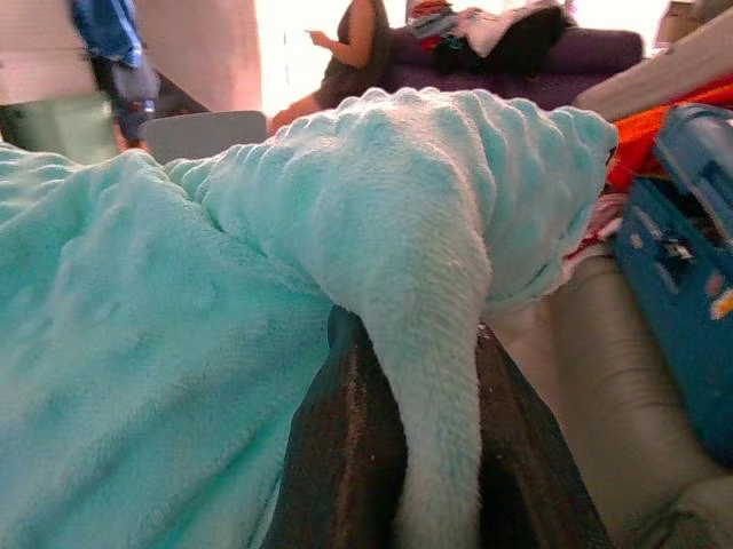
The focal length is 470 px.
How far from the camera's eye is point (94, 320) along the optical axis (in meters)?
0.110

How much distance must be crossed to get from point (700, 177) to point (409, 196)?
0.861 m

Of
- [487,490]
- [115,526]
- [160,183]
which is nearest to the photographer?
[487,490]

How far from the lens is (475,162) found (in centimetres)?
9.2

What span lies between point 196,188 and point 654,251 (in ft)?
2.955

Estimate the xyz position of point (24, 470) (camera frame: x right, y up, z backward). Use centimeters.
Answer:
(-6.6, -3.9, -9.0)

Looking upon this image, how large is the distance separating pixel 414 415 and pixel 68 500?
0.070 meters

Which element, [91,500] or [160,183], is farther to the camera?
[160,183]

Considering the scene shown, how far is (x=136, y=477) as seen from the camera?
0.285 feet

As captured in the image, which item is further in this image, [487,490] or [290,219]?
[290,219]

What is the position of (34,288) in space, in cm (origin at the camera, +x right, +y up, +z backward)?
(-8.7, -0.5, -12.3)

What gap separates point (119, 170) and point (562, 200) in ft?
0.427

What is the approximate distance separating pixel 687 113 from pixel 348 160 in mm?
1031

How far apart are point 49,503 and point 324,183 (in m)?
0.077

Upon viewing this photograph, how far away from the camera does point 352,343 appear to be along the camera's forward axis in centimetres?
6.5

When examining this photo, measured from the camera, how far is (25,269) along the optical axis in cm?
12.4

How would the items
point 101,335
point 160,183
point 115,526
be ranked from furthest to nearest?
point 160,183
point 101,335
point 115,526

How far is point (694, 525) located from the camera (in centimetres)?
47.8

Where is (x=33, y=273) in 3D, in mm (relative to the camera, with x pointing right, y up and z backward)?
(-88, -1, -125)

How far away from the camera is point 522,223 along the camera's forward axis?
12.0 centimetres

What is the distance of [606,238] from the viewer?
1.076 metres

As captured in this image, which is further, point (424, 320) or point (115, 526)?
point (115, 526)

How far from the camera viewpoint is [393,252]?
0.210 feet
